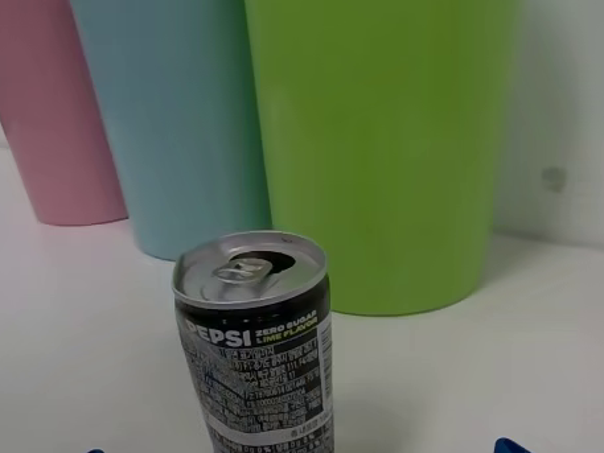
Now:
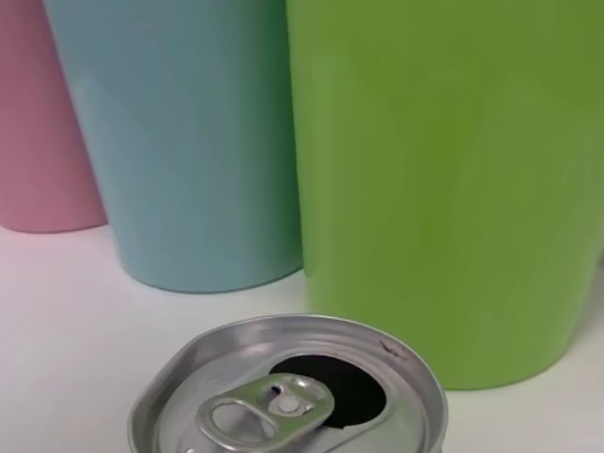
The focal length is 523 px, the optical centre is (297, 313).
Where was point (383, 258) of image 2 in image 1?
[324, 210]
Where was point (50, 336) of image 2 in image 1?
[83, 293]
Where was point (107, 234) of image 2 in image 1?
[127, 224]
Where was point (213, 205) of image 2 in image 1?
[207, 188]
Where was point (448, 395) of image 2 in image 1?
[382, 318]
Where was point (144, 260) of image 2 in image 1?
[156, 236]
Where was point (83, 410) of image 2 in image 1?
[108, 335]
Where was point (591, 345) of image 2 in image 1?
[500, 284]
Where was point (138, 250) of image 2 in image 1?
[150, 228]
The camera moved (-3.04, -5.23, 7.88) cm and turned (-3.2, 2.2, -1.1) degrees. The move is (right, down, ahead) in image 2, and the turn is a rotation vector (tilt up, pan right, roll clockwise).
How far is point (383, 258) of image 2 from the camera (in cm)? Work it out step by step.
Same point in image 1: (324, 210)
Lens distortion: small
Corrected for the turn = (324, 210) rotated by (3.2, -2.2, 1.1) degrees = (306, 180)
Parallax in y = 180 - 258 = -78 px
Pixels from centre = 180 - 313 = -133 px
Depth = (focal length * move down - pixels from centre * move ahead) / parallax = (523 * (-5.23) - (-133) * 7.88) / (-78) = (-2735.29 - (-1048.04)) / (-78) = -1687.25 / (-78) = 21.6 cm
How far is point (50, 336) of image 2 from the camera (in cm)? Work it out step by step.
Same point in image 1: (83, 293)
Lens distortion: small
Corrected for the turn = (83, 293) rotated by (3.2, -2.2, 1.1) degrees = (59, 259)
Parallax in y = 259 - 336 = -77 px
Pixels from centre = 259 - 313 = -54 px
Depth = (focal length * move down - pixels from centre * move ahead) / parallax = (523 * (-5.23) - (-54) * 7.88) / (-77) = (-2735.29 - (-425.52)) / (-77) = -2309.77 / (-77) = 30.0 cm
